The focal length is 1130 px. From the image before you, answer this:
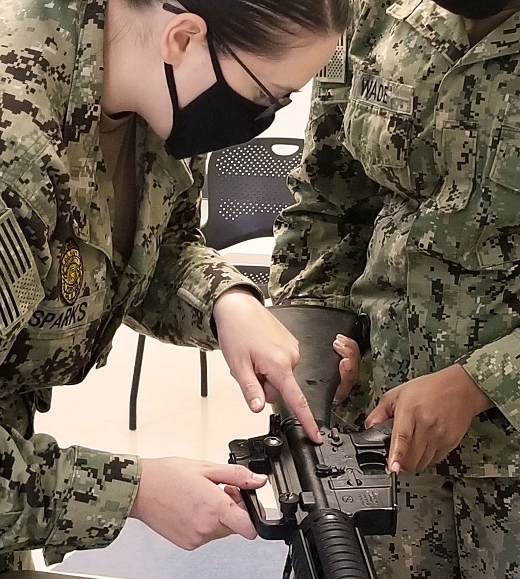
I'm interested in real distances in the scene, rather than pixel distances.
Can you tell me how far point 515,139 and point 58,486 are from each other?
2.31ft

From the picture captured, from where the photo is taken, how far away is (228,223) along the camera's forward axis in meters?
4.00

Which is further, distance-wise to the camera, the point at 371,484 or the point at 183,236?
the point at 183,236

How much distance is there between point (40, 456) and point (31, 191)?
10.6 inches

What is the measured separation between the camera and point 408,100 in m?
1.47

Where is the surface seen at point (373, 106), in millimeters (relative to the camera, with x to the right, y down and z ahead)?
(152, -246, 1510)

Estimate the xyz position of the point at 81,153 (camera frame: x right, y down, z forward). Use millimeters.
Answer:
(-175, -133, 1109)

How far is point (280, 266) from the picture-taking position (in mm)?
1733

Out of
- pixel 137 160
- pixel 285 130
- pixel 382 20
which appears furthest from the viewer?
pixel 285 130

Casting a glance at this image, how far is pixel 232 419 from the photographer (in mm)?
3865

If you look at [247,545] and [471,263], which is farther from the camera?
[247,545]

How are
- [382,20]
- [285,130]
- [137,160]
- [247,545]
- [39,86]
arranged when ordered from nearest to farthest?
[39,86]
[137,160]
[382,20]
[247,545]
[285,130]

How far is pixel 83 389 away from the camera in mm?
4275

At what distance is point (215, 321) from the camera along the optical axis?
1.37 meters

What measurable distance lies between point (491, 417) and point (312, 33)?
605 millimetres

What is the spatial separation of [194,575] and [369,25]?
170 centimetres

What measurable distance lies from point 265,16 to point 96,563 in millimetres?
2083

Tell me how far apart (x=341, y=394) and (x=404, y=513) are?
0.64ft

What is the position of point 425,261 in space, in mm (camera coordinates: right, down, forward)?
(218, -37, 1486)

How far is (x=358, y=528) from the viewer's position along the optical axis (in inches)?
43.9

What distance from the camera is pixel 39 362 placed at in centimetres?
115

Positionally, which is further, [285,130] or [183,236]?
[285,130]

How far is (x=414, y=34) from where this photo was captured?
1.50 metres
